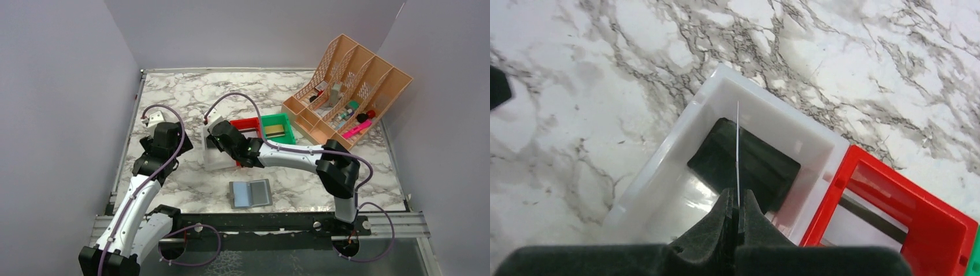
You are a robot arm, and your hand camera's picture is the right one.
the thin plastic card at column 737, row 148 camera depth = 27 cm
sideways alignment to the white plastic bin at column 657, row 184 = left by 6 cm
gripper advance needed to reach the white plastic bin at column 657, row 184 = 4 cm
